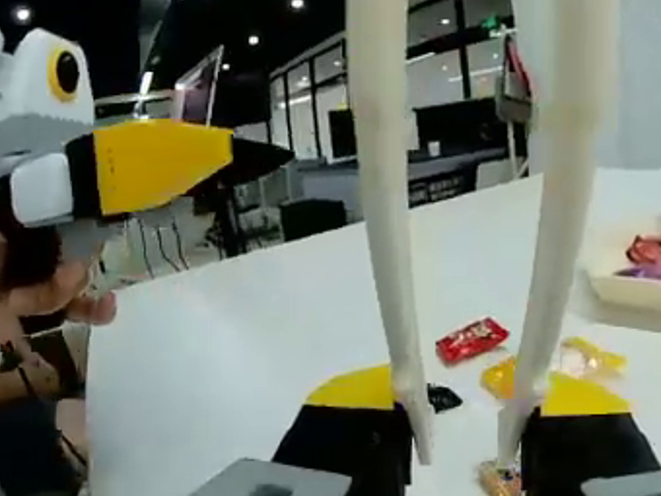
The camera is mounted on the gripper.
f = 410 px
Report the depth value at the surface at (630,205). About 52.0 cm.
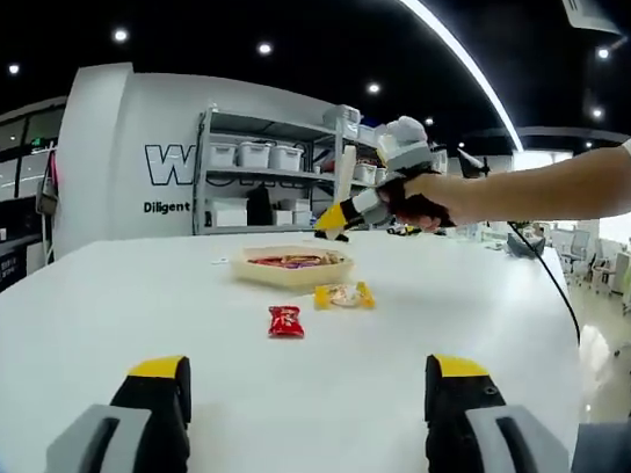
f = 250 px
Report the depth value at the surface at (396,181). About 28.8 cm.
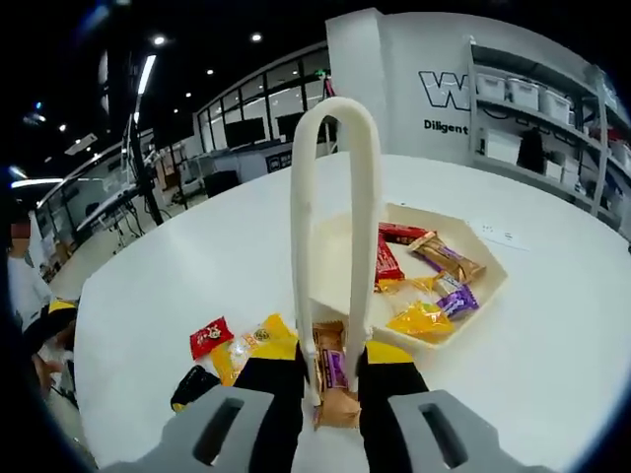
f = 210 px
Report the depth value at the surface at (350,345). About 8.5 cm.
